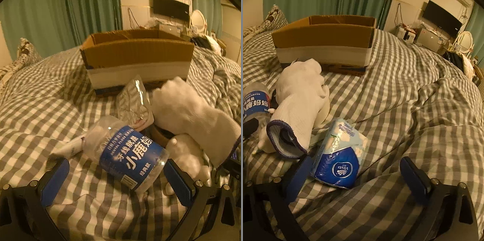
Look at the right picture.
**Question:** What's the camera's distance to the tissue pack at (340, 158)? Round it.
**Answer:** approx. 11cm

**Question:** Tell me the distance from the viewpoint to the point at (447, 179). Round it.
**Answer:** approx. 8cm

**Question:** Would the point at (282, 49) be farther from the viewpoint than the point at (423, 40)?
**Answer:** nope

**Question:** Of the point at (405, 203) and the point at (318, 38), which sits deeper in the scene?
**Answer:** the point at (318, 38)

**Question:** What depth does the camera see the point at (431, 52) at? Round it.
**Answer:** approx. 48cm

**Question:** Please tell me the depth of the point at (399, 173) as seen from the camera. Round it.
**Answer:** approx. 10cm

**Question:** how far away is the point at (399, 173) from the point at (423, 40)
Round it.
**Answer:** approx. 196cm

